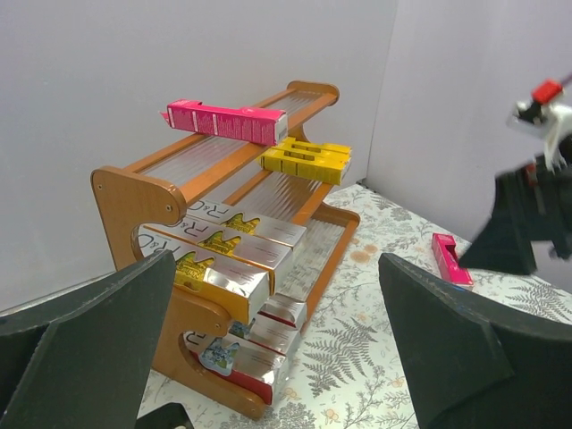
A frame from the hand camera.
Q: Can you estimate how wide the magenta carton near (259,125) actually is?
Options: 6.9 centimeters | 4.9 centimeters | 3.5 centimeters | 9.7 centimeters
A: 3.5 centimeters
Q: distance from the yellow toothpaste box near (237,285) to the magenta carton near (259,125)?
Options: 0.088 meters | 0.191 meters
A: 0.191 meters
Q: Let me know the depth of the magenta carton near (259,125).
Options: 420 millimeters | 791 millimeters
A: 420 millimeters
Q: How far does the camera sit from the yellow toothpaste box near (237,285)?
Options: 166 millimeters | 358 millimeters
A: 358 millimeters
